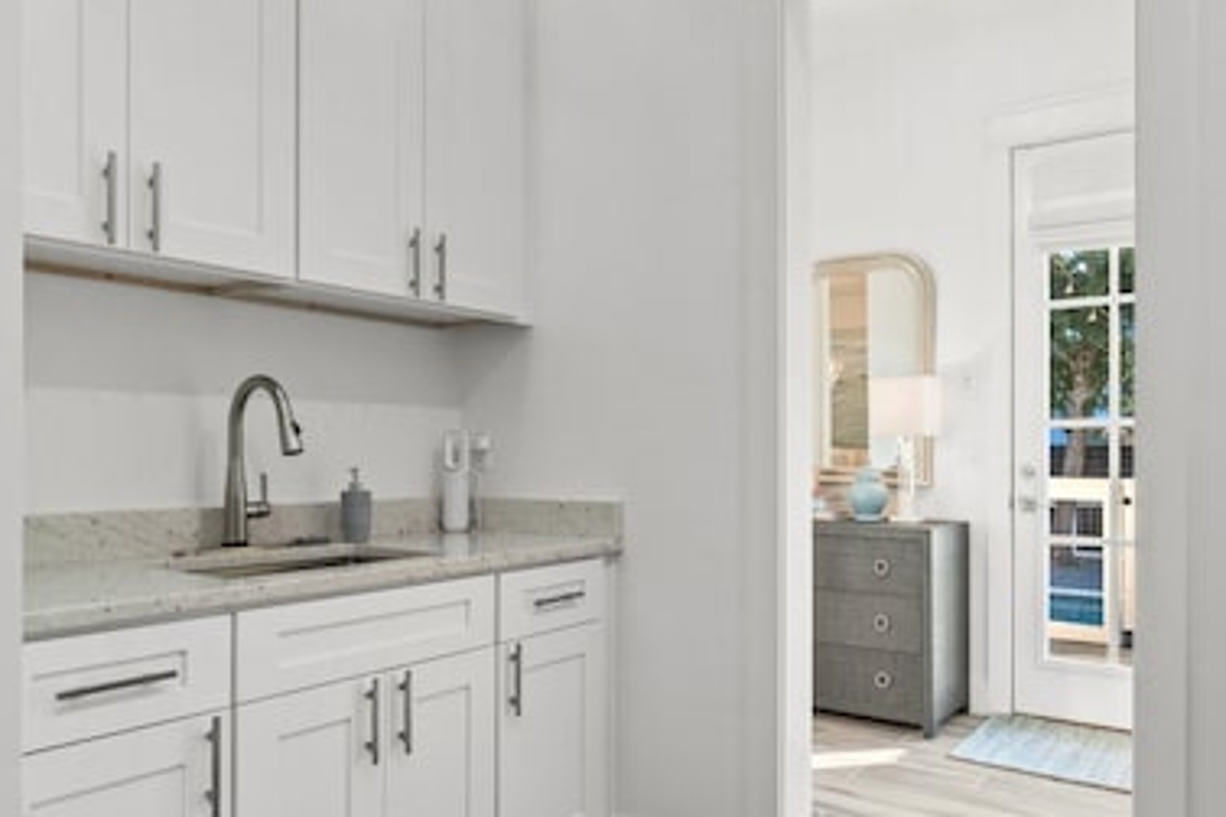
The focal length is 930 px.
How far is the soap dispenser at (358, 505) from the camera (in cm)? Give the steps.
Edges: (355, 466), (355, 544)
Actual size ≈ 19.1 cm
Size in pixels = 544 − 466 = 78 px
Distance = focal length × actual size ÷ size in pixels = 930 × 19.1 ÷ 78 = 227.7 cm
